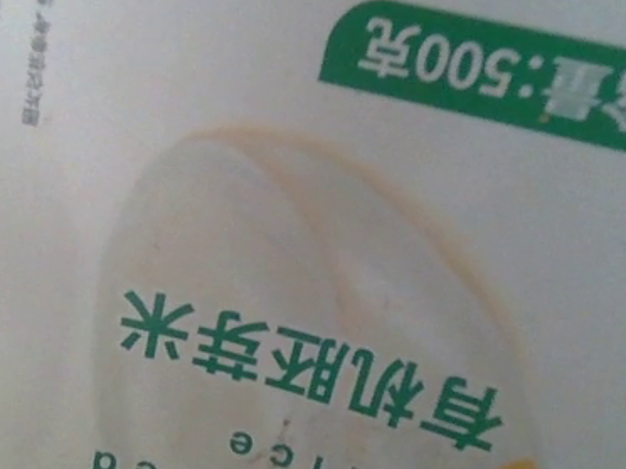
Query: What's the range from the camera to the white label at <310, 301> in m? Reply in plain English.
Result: The depth is 0.059 m.
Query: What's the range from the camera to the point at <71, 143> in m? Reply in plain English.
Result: The depth is 0.056 m.
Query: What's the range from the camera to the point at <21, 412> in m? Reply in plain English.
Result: The depth is 0.060 m.
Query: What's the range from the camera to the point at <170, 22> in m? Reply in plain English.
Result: The depth is 0.054 m.
